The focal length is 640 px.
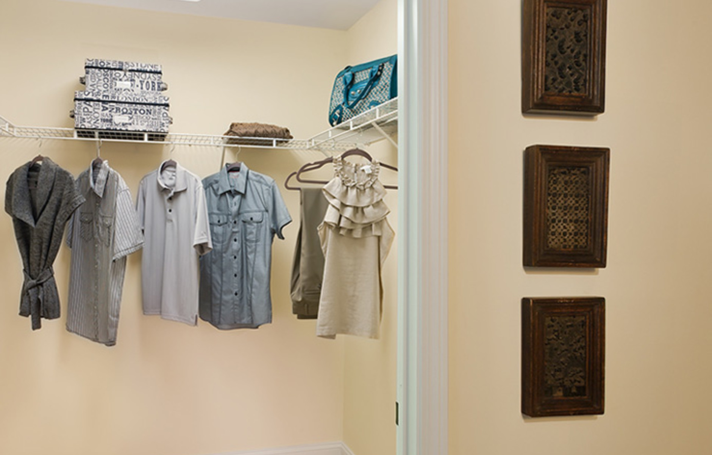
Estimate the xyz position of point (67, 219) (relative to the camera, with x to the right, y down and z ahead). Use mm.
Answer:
(-1375, -39, 3041)

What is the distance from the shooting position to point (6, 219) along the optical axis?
3.27 m

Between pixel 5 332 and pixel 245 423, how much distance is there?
1.37 metres

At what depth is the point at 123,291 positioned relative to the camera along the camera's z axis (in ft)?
11.4

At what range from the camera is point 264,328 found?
3723mm

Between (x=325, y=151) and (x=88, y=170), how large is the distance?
1.29 m

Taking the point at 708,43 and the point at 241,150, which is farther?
the point at 241,150

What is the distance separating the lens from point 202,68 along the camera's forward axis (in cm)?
360

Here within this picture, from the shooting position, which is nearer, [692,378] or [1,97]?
[692,378]

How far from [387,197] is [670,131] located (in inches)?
70.4

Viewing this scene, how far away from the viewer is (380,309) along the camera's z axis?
8.82 feet

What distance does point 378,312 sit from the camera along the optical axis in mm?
2668

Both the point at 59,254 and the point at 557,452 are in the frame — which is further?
the point at 59,254

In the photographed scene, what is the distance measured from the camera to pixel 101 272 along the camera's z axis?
3109 mm

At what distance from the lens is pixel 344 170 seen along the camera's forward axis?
260cm

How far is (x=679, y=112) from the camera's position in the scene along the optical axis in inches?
62.6

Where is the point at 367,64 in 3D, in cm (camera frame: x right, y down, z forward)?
(5, -73, 285)

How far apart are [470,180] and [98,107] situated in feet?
7.47

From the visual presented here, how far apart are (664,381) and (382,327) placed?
1.82m

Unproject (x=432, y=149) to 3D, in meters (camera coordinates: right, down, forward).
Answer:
(0.17, -0.17, 1.40)

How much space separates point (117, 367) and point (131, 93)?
1468 mm
